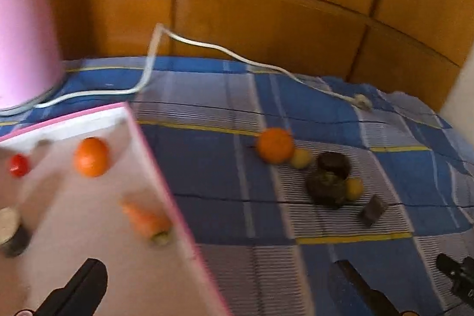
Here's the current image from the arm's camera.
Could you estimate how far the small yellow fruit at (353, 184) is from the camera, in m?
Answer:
0.272 m
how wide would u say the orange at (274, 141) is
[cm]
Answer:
4.3 cm
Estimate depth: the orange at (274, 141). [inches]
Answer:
11.2 in
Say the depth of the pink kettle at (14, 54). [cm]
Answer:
25.3 cm
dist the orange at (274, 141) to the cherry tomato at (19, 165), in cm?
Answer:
28.0 cm
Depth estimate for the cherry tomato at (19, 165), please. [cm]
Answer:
22.2 cm
